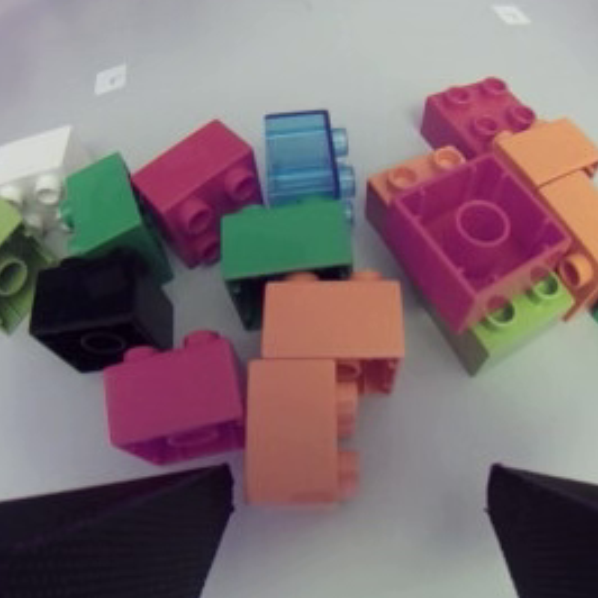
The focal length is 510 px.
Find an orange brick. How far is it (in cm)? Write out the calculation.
Location: (293, 435)
Edge pixels: (293, 360), (293, 502)
Apparent size = 502 - 360 = 142 px
Actual size ≈ 3.0 cm
Distance = focal length × actual size / apparent size = 510 × 3.0 / 142 = 10.8 cm
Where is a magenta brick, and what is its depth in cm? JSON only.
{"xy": [174, 394], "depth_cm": 10.7}
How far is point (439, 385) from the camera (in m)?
0.143
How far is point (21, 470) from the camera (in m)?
0.127
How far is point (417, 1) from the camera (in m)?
0.216
